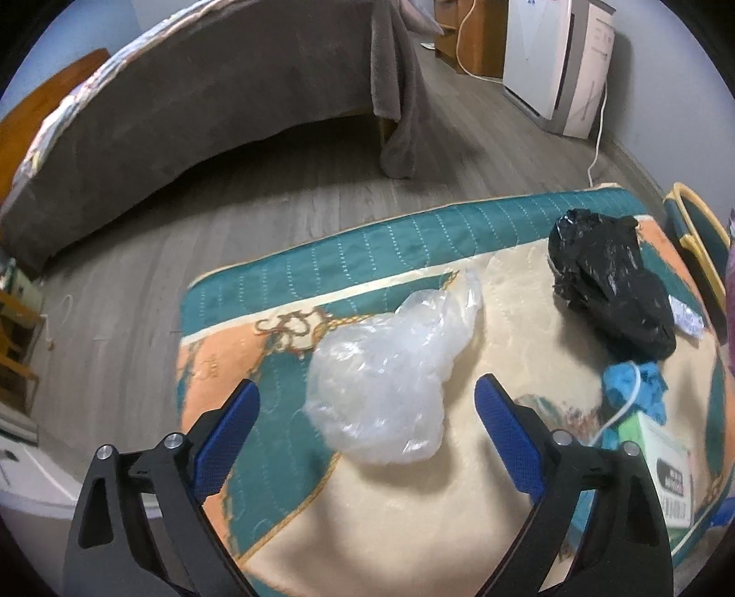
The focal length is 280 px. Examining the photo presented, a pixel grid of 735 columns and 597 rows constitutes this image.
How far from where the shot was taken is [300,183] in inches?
24.47

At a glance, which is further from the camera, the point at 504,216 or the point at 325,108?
the point at 325,108

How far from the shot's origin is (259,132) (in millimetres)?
507

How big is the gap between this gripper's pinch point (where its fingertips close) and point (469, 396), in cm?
6.7

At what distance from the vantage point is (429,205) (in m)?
0.55

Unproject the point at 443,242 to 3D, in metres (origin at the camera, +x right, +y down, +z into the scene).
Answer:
(0.053, -0.043, 0.192)

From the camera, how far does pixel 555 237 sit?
168 millimetres

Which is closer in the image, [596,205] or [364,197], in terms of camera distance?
[596,205]

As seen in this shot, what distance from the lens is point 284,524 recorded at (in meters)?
0.12

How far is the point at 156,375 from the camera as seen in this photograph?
1.389ft

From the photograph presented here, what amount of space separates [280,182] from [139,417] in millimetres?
625

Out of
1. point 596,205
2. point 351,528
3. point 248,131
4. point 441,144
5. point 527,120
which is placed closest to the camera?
point 351,528

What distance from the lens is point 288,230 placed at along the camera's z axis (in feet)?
1.80

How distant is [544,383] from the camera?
0.492 feet

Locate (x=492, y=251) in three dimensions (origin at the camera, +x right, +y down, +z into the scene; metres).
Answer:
(0.090, -0.037, 0.188)

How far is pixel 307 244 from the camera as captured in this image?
20.6 centimetres

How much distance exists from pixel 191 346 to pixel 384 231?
16.6 cm

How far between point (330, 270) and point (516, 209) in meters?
0.16

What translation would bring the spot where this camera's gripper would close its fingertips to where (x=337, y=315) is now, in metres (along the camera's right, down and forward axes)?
(-0.019, -0.027, 0.047)

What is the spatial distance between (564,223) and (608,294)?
0.07 metres

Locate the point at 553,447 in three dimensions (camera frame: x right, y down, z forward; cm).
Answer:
(5.4, 4.2, 6.1)

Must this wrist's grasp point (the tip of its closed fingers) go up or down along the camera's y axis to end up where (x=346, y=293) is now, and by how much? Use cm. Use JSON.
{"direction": "up", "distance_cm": 4.1}

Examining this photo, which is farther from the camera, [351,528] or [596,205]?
[596,205]

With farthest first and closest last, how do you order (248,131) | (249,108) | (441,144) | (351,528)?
(441,144) → (248,131) → (249,108) → (351,528)

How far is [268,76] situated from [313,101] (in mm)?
112

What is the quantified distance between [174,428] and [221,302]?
0.37m

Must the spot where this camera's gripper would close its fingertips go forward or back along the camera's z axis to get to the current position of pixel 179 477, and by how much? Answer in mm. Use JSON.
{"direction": "back", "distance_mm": 80}
